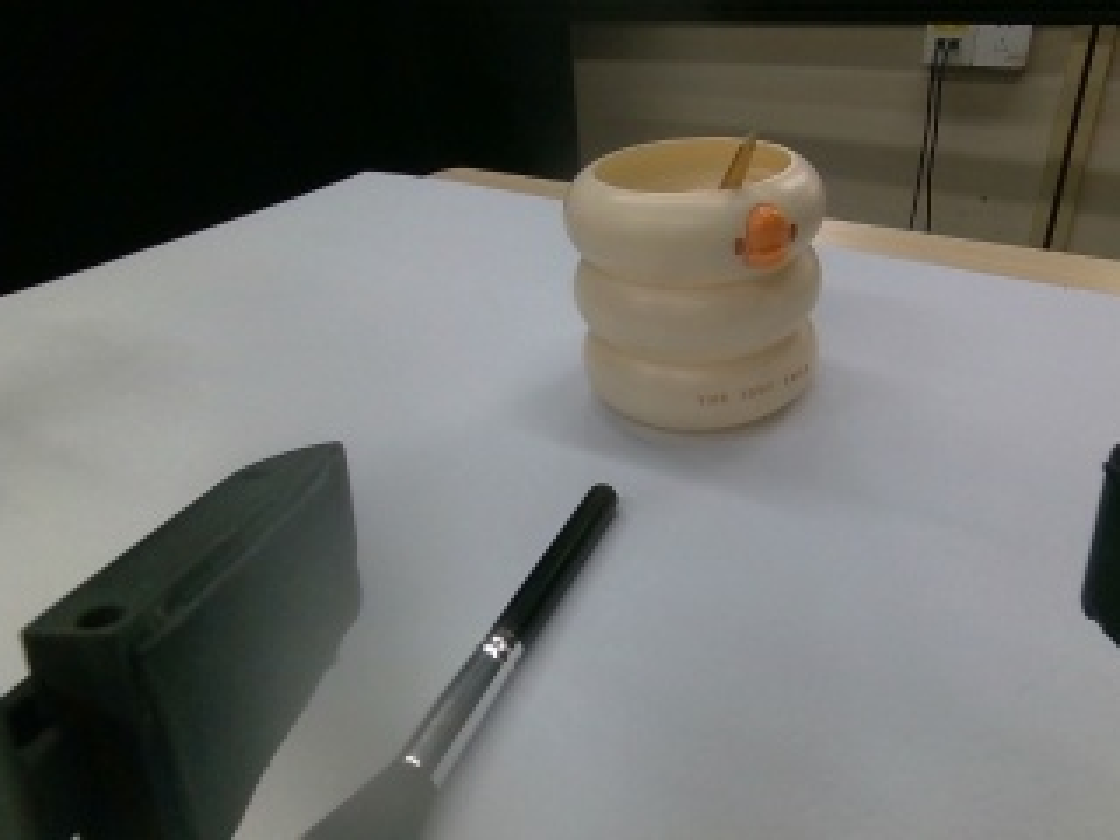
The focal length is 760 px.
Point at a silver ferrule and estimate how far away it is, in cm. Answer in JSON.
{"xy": [456, 712], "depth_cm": 20.2}
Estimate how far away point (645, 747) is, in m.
0.197
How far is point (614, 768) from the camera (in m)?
0.193
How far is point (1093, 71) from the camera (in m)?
1.286
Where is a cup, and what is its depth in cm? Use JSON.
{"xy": [698, 267], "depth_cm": 26.8}
